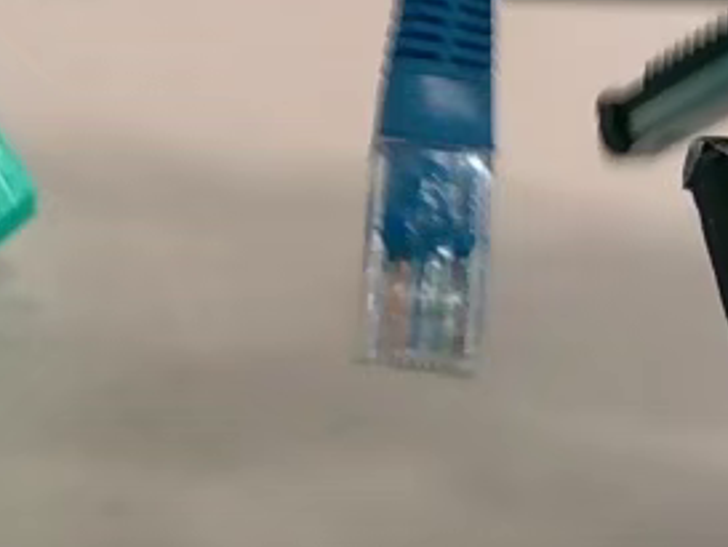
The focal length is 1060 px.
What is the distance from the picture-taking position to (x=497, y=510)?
0.213 m

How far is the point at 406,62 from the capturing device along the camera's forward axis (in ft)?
0.319

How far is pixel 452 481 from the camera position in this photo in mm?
218

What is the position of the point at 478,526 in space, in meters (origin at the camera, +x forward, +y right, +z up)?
(0.209, 0.021, -0.047)

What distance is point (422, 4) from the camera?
98 millimetres

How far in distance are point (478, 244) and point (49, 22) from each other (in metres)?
0.326

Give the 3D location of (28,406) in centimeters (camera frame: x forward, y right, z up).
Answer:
(21.5, -7.0, -2.8)

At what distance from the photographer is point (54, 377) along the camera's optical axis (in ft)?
0.736

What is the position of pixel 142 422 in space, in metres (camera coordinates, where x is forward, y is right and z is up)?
(0.217, -0.046, -0.030)

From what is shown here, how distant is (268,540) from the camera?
7.79 inches

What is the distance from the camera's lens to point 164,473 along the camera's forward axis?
206 mm

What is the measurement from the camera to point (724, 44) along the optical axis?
13.5 cm

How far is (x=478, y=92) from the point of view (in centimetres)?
9.7
